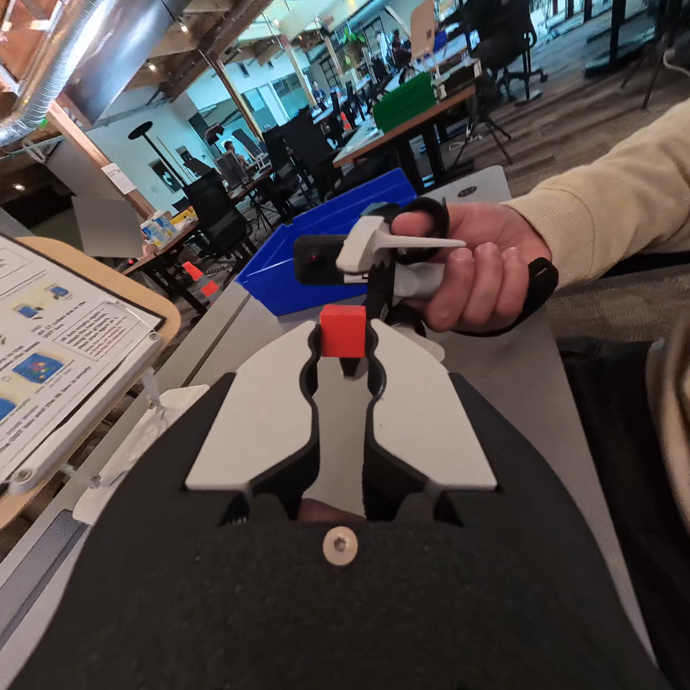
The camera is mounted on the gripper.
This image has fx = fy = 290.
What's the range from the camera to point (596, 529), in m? around 0.167 m
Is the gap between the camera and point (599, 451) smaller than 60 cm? yep
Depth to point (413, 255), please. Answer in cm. around 19.9 cm
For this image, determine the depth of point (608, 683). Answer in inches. around 1.4 in
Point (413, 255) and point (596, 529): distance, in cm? around 19.7 cm
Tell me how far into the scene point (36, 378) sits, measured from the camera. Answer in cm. around 32.9 cm
